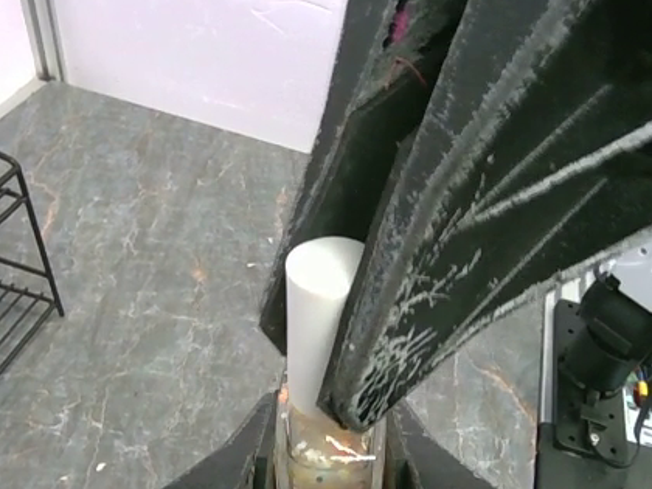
sensor-to-smooth white cylindrical cap near (320,320) distance (inches) = 3.8
